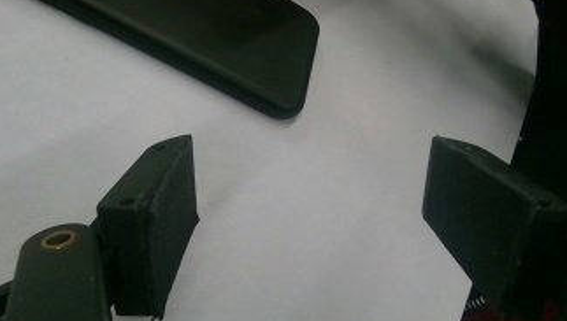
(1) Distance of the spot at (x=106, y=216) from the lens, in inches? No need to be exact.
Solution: 3 in
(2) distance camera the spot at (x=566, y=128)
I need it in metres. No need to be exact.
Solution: 0.33 m
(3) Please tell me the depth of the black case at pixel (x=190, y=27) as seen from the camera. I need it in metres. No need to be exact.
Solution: 0.17 m
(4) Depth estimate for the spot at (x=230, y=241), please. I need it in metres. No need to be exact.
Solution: 0.15 m
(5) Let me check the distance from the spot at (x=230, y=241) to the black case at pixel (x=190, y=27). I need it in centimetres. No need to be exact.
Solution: 10 cm
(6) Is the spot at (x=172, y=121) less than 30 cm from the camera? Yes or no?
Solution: yes
